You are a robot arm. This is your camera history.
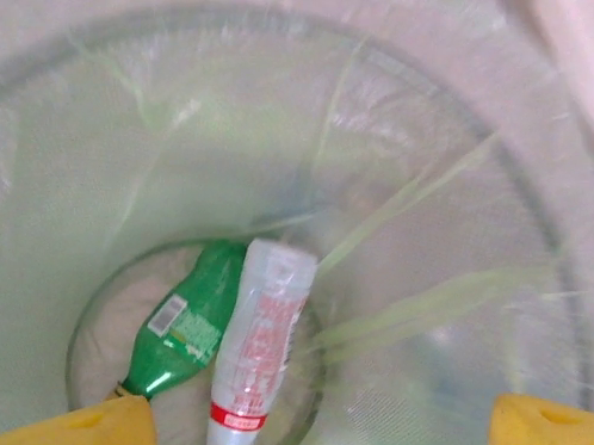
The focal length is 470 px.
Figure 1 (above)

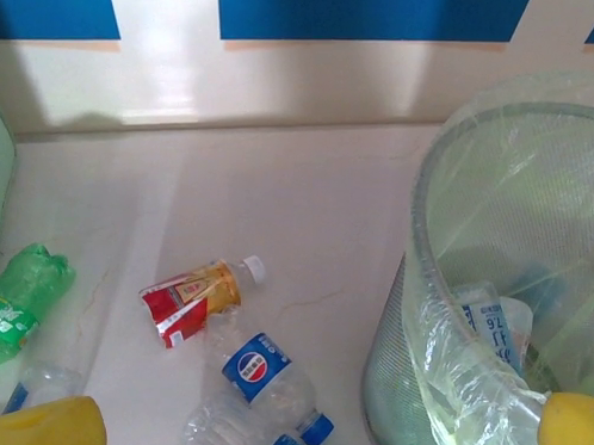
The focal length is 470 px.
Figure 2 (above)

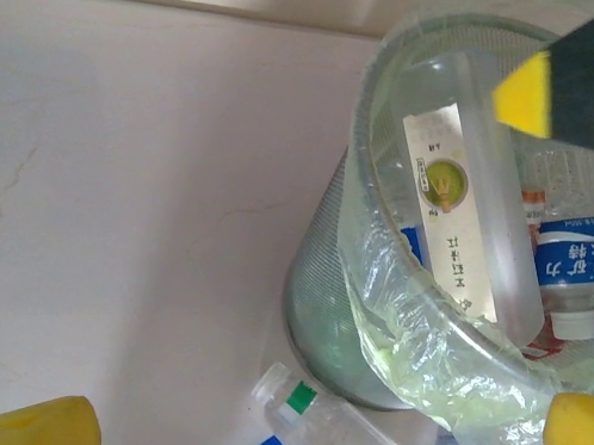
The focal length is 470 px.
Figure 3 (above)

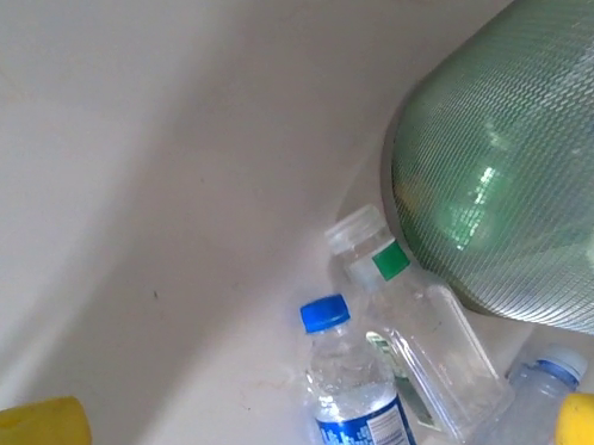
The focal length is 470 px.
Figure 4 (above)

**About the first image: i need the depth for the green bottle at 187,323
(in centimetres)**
About 36.1 centimetres.

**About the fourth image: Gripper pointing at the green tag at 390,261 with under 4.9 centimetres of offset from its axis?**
No.

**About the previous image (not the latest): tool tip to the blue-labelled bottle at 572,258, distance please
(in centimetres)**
About 30.6 centimetres.

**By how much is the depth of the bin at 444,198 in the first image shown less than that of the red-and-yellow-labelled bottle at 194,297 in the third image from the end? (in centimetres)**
23.4 centimetres.

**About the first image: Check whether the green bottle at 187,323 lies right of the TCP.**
No.

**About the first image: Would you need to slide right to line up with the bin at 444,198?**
Yes.

